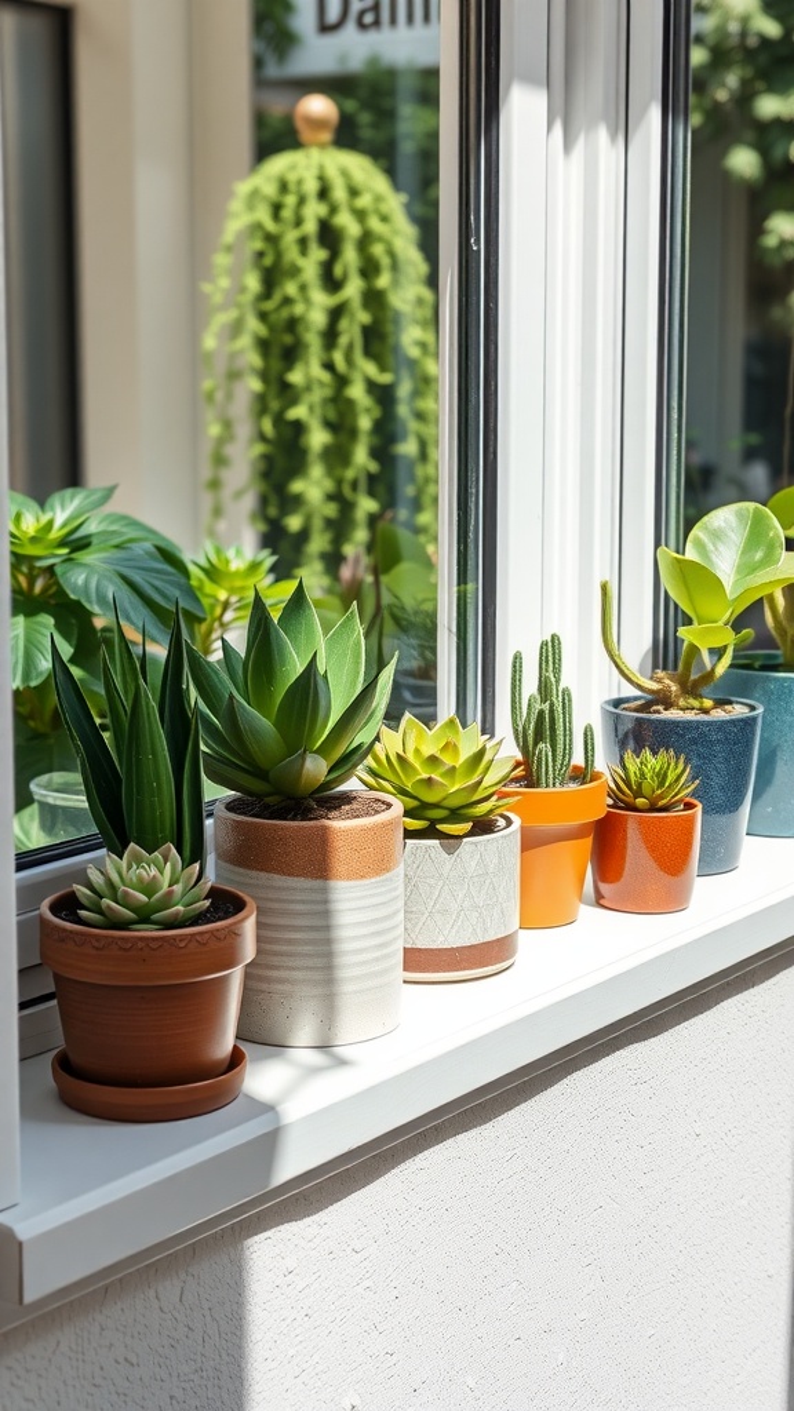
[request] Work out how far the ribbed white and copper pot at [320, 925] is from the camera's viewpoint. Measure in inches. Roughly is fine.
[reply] 54 in
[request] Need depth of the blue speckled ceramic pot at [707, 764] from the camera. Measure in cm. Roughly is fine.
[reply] 175 cm
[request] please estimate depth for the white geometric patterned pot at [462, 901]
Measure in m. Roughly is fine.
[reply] 1.50 m
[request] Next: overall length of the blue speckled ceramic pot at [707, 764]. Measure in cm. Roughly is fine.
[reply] 13 cm
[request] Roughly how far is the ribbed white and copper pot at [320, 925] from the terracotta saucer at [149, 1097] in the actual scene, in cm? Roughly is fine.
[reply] 15 cm
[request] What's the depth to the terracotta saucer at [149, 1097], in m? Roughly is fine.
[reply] 1.28 m
